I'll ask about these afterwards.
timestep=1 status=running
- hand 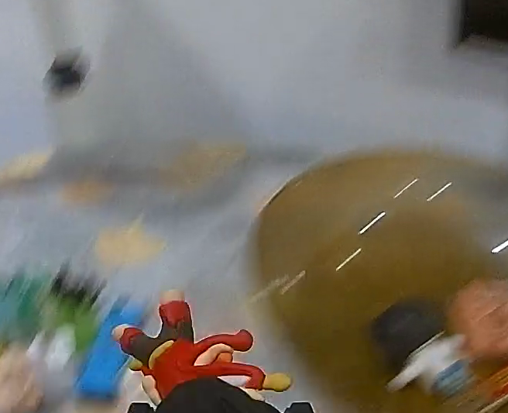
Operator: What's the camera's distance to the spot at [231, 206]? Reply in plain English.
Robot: Approximately 44.0 cm.
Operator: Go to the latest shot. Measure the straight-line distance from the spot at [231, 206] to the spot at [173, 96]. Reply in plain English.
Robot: I get 14.7 cm.
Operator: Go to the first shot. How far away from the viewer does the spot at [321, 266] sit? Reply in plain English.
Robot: About 33.6 cm from the camera.
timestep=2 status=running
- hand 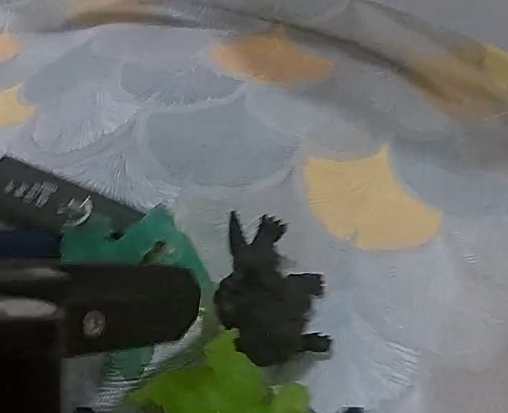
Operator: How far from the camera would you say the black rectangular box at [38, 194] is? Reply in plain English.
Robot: Somewhere near 15.8 cm.
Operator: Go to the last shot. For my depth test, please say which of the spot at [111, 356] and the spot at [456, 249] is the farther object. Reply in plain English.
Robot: The spot at [456, 249], it's more distant.
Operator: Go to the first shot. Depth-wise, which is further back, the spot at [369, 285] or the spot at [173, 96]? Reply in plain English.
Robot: The spot at [173, 96] is deeper.
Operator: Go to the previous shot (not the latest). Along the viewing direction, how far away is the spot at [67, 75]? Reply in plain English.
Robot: Looks like 41.1 cm.
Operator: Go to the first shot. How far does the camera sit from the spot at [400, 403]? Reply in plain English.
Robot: The depth is 25.1 cm.
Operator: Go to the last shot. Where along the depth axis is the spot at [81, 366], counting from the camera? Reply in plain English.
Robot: Around 12.7 cm.
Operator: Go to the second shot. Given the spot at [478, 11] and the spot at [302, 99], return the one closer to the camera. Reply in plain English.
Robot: The nearer one is the spot at [302, 99].
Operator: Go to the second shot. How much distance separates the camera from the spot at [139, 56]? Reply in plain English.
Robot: 21.9 cm from the camera.
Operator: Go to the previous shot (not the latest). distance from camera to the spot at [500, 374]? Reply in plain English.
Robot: Maybe 26.3 cm.
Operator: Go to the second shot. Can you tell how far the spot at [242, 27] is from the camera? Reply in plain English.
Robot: Roughly 23.2 cm from the viewpoint.
